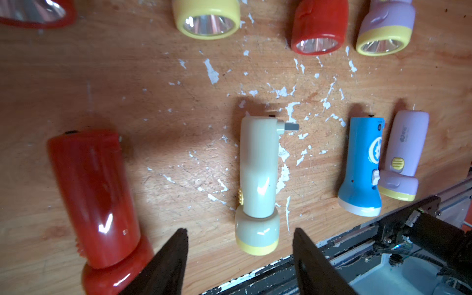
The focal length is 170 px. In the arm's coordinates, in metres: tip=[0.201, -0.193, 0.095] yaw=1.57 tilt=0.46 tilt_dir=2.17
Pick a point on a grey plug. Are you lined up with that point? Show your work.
Grey plug: at (290, 126)
Where the gripper would land: (209, 179)
Gap right in the image ~ 0.070 m
Gap up in the image ~ 0.050 m
Image right, in the arm's axes = (cos(yaw), sin(yaw)) = (cos(1.57), sin(1.57)) = (0.001, 1.000)
Image up, in the arm's axes = (-sin(yaw), cos(yaw)) = (-1.000, 0.001)
Move = gap right * image right + gap up * image up = 0.070 * (0.001, 1.000) + 0.050 * (-1.000, 0.001) = (-0.050, 0.070) m
Target = tip + move = (0.201, -0.193) + (-0.050, 0.070) = (0.151, -0.123) m
Distance to move = sqrt((-0.050)**2 + 0.070**2) = 0.086 m
Lined up (within 0.02 m)? 0.086 >= 0.02, so no
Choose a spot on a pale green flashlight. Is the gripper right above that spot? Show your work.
Pale green flashlight: at (258, 163)
Where the gripper would land: (209, 179)
Gap right in the image ~ 0.038 m
Gap up in the image ~ 0.020 m
Image right, in the arm's axes = (cos(yaw), sin(yaw)) = (cos(1.57), sin(1.57)) = (0.001, 1.000)
Image up, in the arm's axes = (-sin(yaw), cos(yaw)) = (-1.000, 0.001)
Move = gap right * image right + gap up * image up = 0.038 * (0.001, 1.000) + 0.020 * (-1.000, 0.001) = (-0.020, 0.038) m
Target = tip + move = (0.201, -0.193) + (-0.020, 0.038) = (0.181, -0.155) m
Distance to move = sqrt((-0.020)**2 + 0.038**2) = 0.043 m
Lined up (within 0.02 m)? 0.043 >= 0.02, so no
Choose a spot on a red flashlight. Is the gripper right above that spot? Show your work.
Red flashlight: at (91, 194)
Where the gripper would land: (209, 179)
Gap right in the image ~ -0.083 m
Gap up in the image ~ 0.017 m, after correcting for the viewing angle (in raw pixels, the point is below the landing spot)
Image right, in the arm's axes = (cos(yaw), sin(yaw)) = (cos(1.57), sin(1.57)) = (0.001, 1.000)
Image up, in the arm's axes = (-sin(yaw), cos(yaw)) = (-1.000, 0.001)
Move = gap right * image right + gap up * image up = -0.083 * (0.001, 1.000) + 0.017 * (-1.000, 0.001) = (-0.017, -0.083) m
Target = tip + move = (0.201, -0.193) + (-0.017, -0.083) = (0.184, -0.276) m
Distance to move = sqrt((-0.017)**2 + (-0.083)**2) = 0.085 m
Lined up (within 0.02 m)? 0.085 >= 0.02, so no
